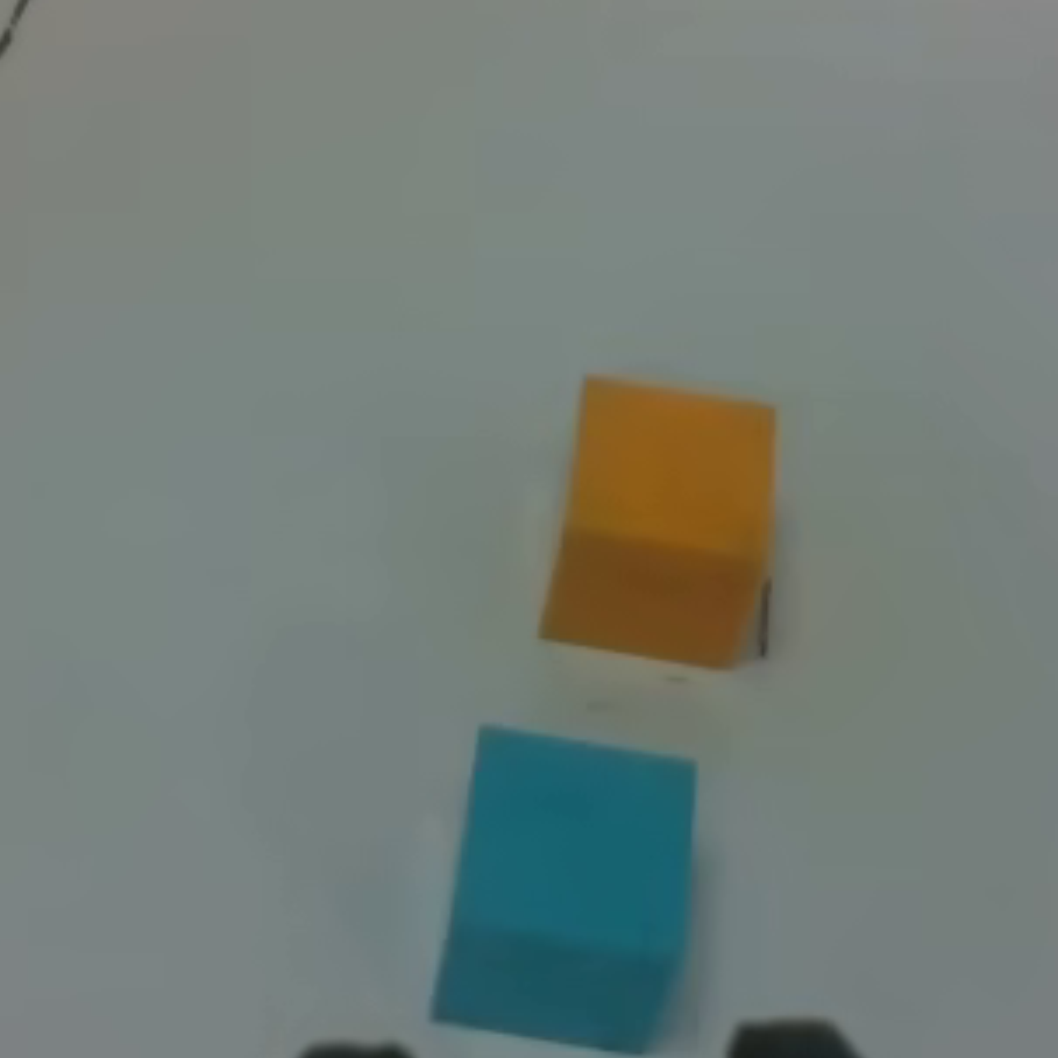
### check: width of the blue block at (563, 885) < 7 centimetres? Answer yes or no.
Yes

